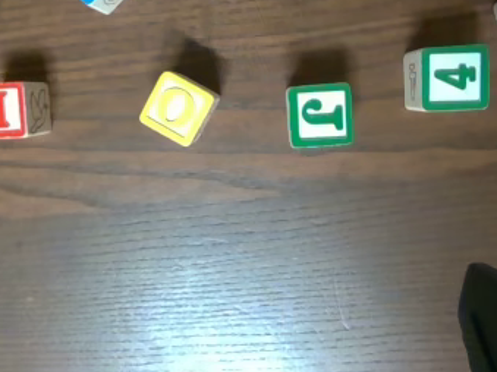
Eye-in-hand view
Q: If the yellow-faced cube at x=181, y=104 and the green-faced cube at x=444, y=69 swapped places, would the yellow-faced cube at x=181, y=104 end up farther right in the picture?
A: Yes
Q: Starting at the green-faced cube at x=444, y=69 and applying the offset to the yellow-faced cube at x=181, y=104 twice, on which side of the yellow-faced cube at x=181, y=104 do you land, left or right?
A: Left
